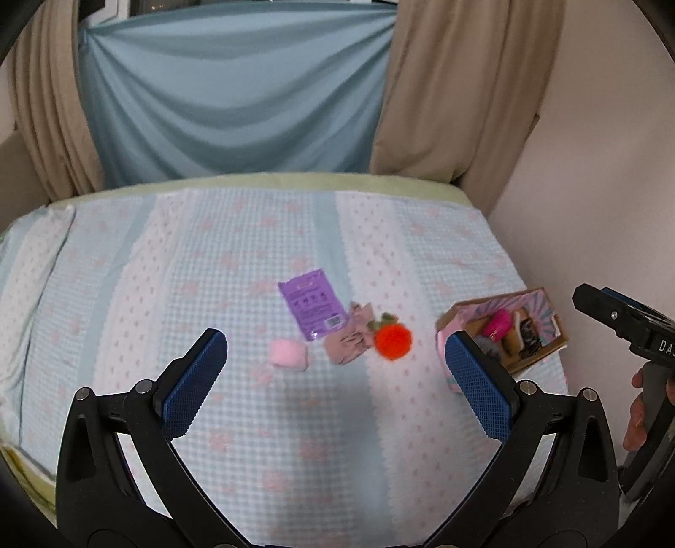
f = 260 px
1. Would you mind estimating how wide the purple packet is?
approx. 10.4 cm
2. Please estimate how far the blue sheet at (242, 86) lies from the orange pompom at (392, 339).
approx. 85.9 cm
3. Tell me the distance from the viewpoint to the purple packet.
approx. 56.8 cm
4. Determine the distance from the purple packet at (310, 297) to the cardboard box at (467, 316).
approx. 33.7 cm
